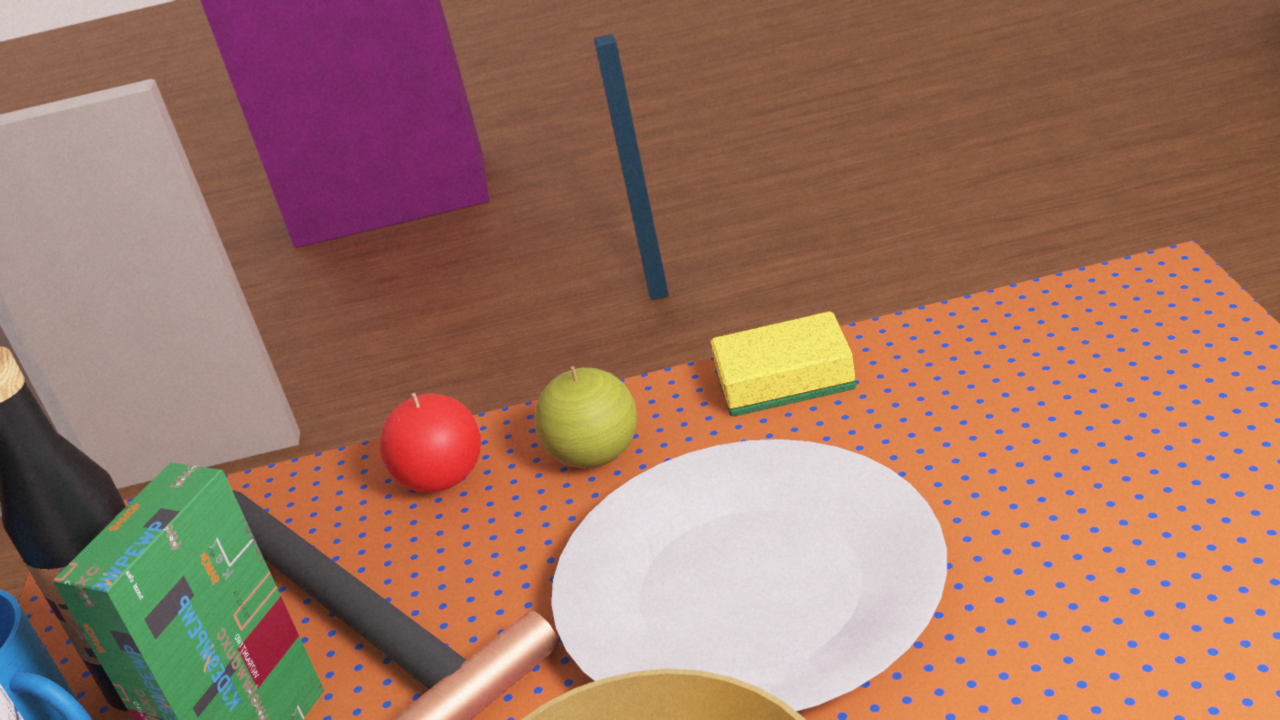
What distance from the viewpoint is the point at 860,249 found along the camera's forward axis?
273.0 centimetres

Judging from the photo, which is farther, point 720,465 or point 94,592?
point 720,465

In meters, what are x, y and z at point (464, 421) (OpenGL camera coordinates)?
(-0.115, -0.040, -0.905)

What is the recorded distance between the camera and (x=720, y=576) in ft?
2.639

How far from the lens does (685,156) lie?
3.211 meters

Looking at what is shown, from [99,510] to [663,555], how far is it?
319mm

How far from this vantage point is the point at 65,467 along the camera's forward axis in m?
0.734

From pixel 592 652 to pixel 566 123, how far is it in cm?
284.0

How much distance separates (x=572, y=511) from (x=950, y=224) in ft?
6.592

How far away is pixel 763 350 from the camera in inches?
36.93

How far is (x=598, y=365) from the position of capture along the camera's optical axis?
2570 millimetres

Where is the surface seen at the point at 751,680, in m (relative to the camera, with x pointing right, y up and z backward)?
(0.059, -0.170, -0.731)

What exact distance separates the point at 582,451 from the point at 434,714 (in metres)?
0.213

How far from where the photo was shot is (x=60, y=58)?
4705mm

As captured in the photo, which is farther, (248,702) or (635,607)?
(635,607)

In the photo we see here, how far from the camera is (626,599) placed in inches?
31.47

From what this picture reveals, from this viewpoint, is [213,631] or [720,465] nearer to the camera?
[213,631]
